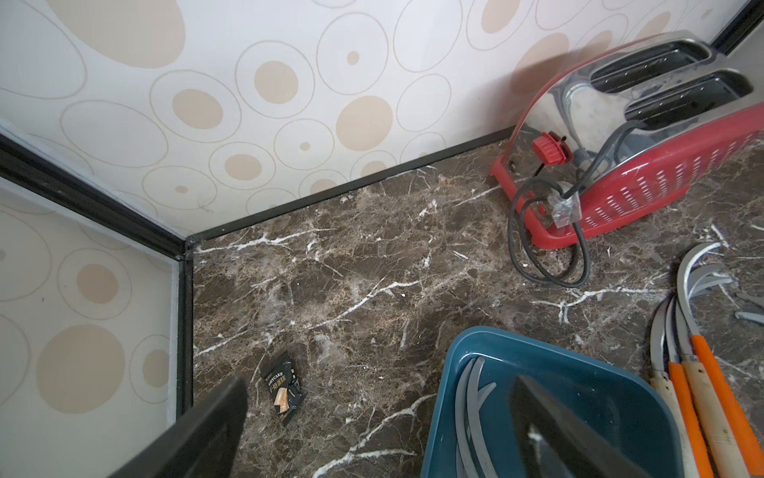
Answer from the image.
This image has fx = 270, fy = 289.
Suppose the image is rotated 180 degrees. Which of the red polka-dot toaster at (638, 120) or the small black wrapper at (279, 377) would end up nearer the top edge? The small black wrapper
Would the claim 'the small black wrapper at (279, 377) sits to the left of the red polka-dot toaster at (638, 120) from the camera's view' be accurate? Yes
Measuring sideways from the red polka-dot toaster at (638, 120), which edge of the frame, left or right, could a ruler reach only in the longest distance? Left
